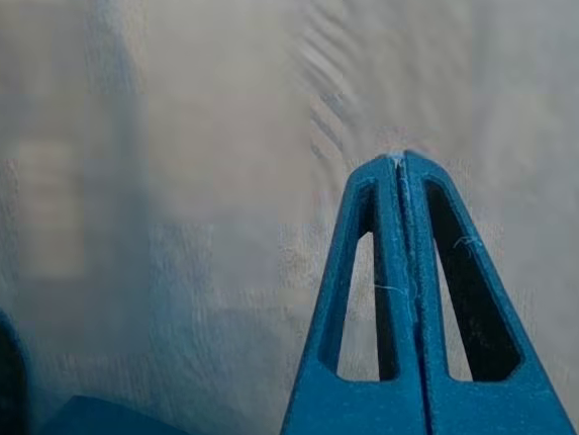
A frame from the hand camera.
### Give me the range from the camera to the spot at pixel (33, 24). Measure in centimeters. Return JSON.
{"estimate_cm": 46.5}

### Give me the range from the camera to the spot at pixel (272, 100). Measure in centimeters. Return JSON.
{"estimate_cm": 46.6}

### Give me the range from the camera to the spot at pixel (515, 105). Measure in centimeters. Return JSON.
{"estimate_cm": 44.2}

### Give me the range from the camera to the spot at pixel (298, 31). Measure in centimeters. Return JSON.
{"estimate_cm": 44.4}

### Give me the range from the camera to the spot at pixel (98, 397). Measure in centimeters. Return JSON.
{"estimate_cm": 60.0}

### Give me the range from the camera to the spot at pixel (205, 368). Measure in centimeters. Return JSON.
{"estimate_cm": 57.2}

